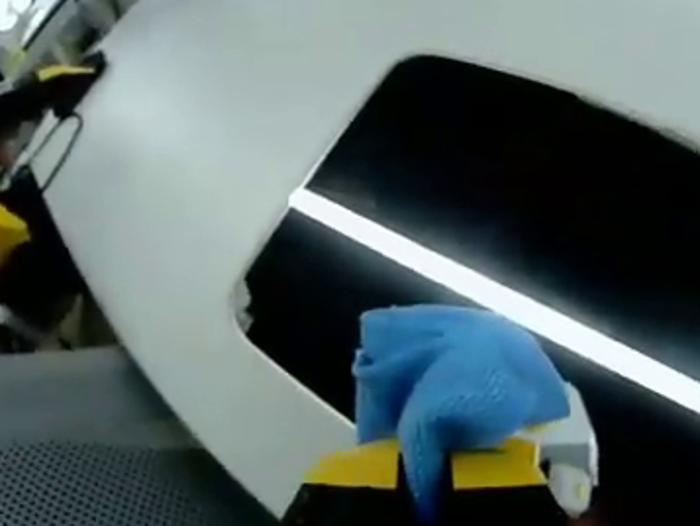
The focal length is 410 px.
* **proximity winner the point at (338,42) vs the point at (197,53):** the point at (338,42)
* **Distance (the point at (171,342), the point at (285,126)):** 5 inches
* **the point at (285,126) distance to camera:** 8 inches
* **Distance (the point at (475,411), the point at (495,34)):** 7 inches
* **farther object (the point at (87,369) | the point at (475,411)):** the point at (87,369)
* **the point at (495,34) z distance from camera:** 7 inches
